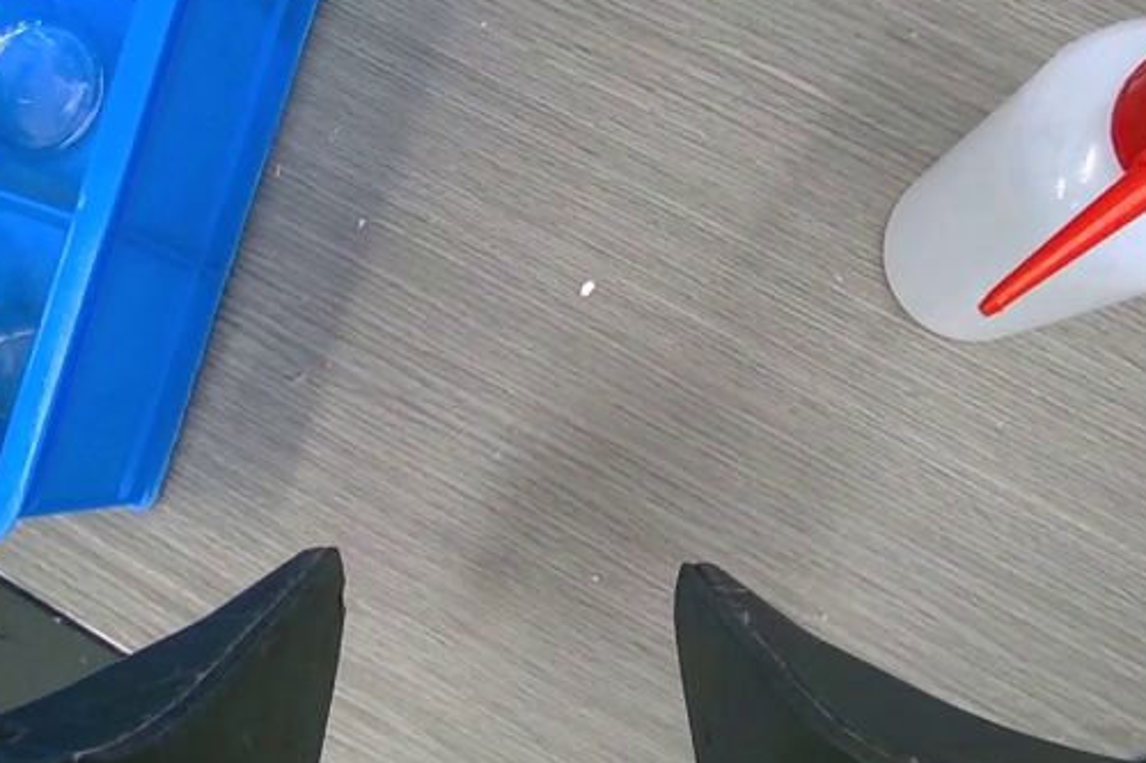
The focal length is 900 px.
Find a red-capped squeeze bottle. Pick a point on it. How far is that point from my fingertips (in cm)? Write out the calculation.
Where the fingertips would meet: at (504, 586), depth ≈ 14.9 cm
Red-capped squeeze bottle: at (1023, 205), depth ≈ 19.8 cm
Forward = object depth - fingertip depth = 19.8 - 14.9 = 4.9 cm
Right of the fingertips ≈ 11.4 cm
Down from the fingertips ≈ -7.9 cm
Distance = √(forward² + right² + down²) = √(4.9² + 11.4² + (-7.9)²) = 14.7 cm
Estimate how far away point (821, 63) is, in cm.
29.2
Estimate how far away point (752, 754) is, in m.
0.101
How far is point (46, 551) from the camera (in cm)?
32.0
